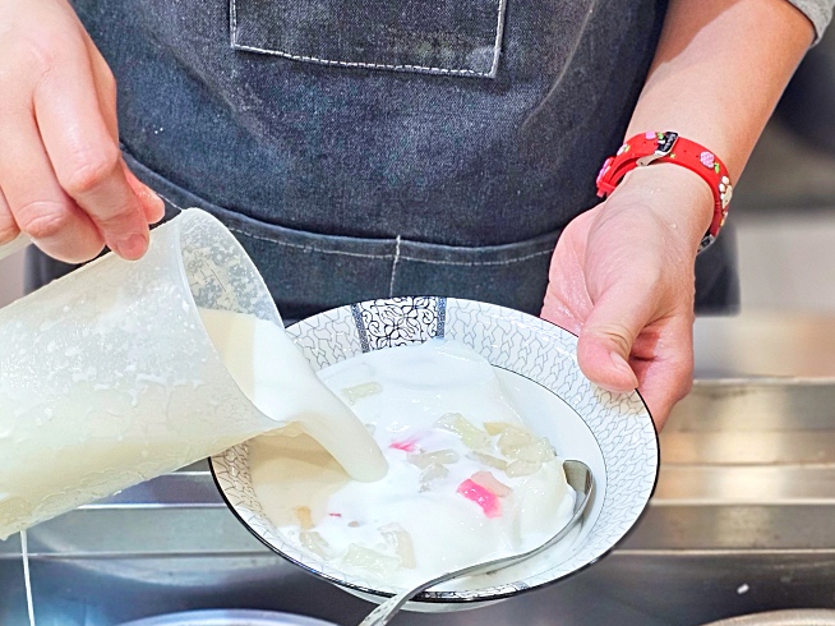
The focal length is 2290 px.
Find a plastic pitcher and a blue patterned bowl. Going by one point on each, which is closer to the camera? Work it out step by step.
Plastic pitcher: pixel (88, 382), depth ≈ 92.4 cm
Blue patterned bowl: pixel (524, 357), depth ≈ 107.2 cm
Compare the depths: 92.4 < 107.2
Answer: plastic pitcher
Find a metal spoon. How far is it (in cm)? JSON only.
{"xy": [494, 564], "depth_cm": 96.3}
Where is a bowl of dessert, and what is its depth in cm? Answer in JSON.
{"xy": [447, 454], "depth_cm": 103.2}
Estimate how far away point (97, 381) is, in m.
0.924
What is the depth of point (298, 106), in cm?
118.2
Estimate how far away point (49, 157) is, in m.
0.904
